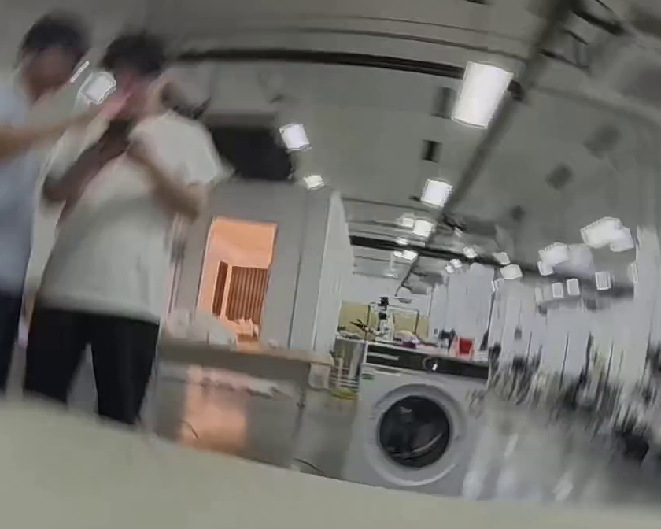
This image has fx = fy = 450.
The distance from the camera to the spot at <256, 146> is 602.4 centimeters.
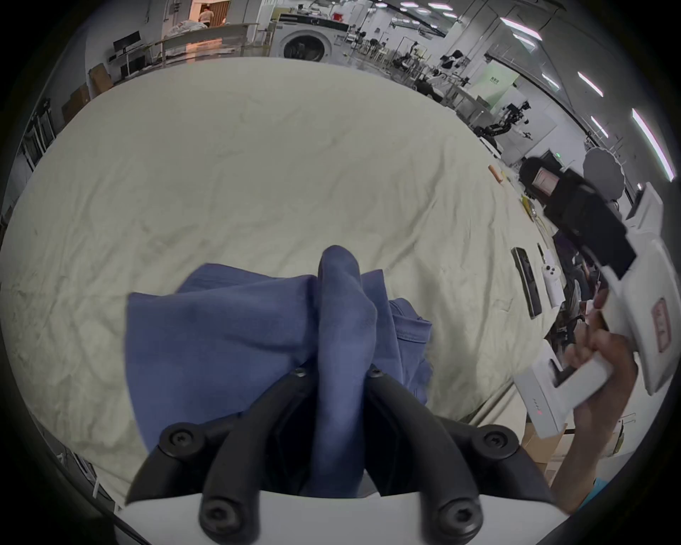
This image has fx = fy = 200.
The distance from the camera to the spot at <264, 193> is 18.8 centimeters.
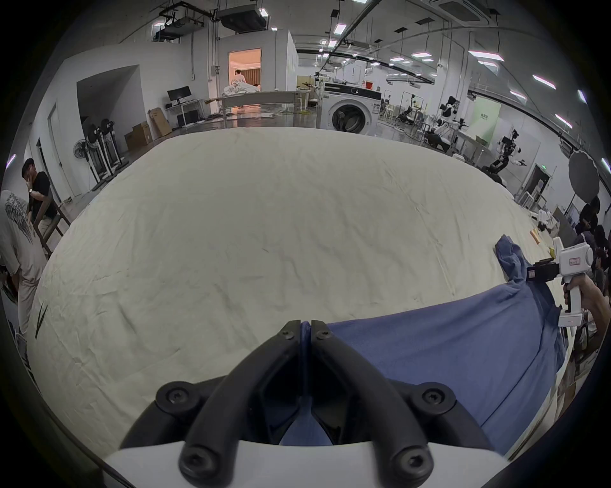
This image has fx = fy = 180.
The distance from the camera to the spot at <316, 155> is 44.8 centimeters.
